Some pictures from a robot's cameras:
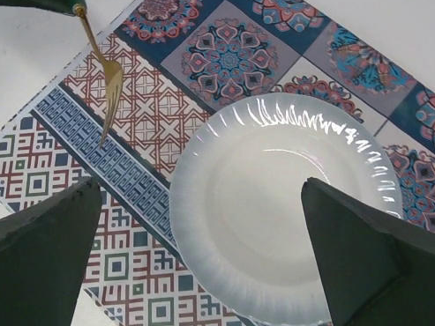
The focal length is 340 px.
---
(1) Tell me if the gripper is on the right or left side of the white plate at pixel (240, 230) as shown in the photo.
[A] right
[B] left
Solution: [B]
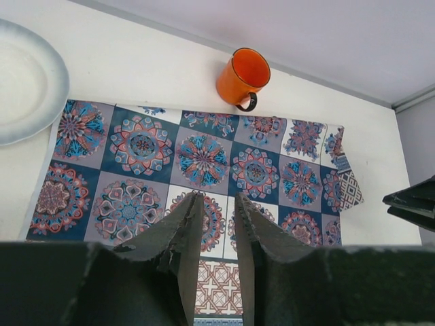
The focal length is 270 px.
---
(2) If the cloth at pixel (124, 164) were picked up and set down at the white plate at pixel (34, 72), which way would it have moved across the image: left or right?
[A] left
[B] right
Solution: [A]
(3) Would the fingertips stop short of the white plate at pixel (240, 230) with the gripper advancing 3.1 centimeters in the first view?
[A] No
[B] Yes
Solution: [B]
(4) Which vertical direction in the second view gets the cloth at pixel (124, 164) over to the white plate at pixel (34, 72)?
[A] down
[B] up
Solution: [B]
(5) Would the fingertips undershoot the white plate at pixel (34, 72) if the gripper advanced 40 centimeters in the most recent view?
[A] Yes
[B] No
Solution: [B]
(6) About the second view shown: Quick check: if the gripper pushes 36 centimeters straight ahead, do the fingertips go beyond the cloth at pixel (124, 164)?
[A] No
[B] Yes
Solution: [B]
